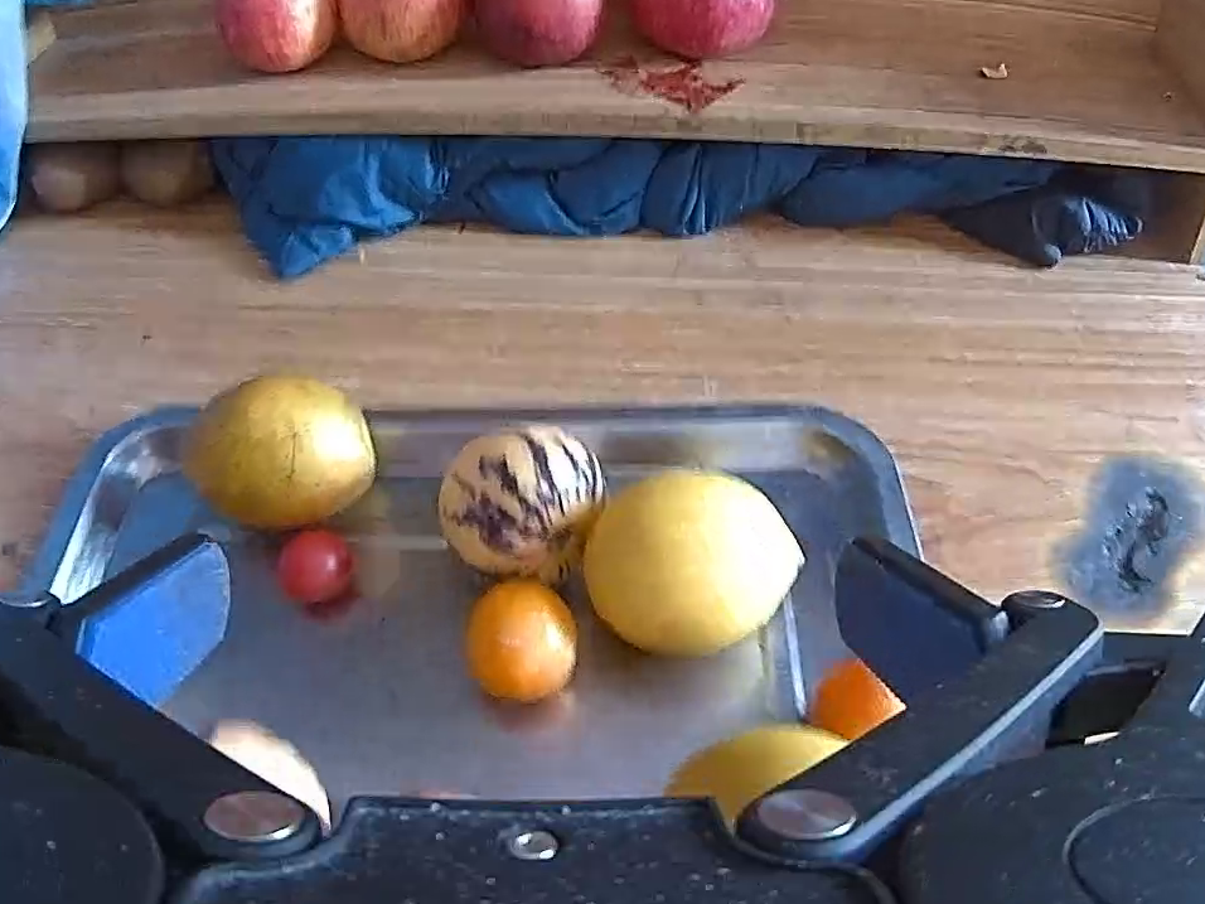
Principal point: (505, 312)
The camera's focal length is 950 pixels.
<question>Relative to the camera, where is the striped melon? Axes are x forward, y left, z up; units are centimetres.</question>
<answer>(28.1, 0.4, -5.7)</answer>
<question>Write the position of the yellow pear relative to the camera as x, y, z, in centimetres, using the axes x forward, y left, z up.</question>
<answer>(30.1, 8.3, -4.6)</answer>
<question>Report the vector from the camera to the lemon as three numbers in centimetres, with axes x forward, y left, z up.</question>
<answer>(26.4, -4.3, -7.2)</answer>
